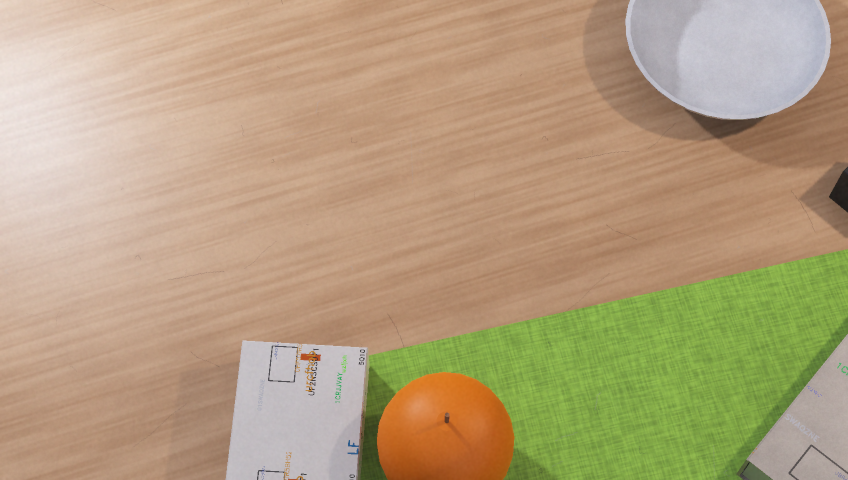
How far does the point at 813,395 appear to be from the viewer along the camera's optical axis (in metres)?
0.83

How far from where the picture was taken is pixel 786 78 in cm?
94.6

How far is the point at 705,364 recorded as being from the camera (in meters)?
0.87

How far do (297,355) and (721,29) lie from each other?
1.179 feet

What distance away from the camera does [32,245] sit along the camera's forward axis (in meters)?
0.90

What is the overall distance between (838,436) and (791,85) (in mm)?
238

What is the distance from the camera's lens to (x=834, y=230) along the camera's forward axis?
910 millimetres

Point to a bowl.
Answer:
(730, 52)

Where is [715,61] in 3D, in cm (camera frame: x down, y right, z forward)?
(-11.6, 18.9, 95.8)

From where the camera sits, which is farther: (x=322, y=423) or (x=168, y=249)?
(x=168, y=249)

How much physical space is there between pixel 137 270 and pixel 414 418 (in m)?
0.22

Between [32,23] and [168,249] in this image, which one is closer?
[168,249]

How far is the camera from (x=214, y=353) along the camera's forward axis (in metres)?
0.87

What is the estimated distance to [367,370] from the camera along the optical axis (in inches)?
33.43

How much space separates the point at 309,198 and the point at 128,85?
0.474 ft

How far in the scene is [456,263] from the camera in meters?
0.90

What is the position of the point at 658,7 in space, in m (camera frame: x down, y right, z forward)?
(-0.152, 0.153, 0.966)
